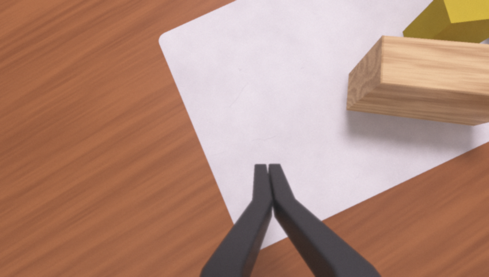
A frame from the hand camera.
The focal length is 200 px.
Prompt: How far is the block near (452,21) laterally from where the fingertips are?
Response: right: 12.7 centimetres

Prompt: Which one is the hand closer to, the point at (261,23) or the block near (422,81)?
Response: the block near (422,81)

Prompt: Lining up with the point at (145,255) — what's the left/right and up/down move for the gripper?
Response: left: 9.0 centimetres, down: 8.6 centimetres

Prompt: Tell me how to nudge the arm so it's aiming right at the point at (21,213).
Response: left: 20.4 centimetres, down: 6.7 centimetres

